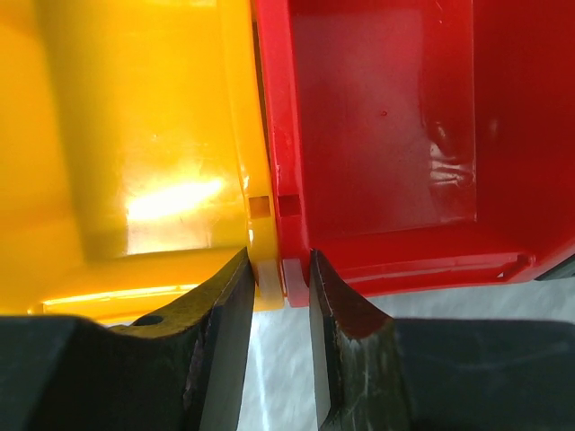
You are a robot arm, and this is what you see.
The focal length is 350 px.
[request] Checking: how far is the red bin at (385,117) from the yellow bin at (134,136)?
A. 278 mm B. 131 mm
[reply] B. 131 mm
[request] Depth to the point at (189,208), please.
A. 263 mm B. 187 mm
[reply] B. 187 mm
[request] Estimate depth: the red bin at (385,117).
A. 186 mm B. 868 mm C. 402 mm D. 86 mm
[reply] A. 186 mm
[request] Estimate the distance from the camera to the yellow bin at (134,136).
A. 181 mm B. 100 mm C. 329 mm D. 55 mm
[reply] A. 181 mm
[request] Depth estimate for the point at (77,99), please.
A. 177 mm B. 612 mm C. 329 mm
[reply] A. 177 mm
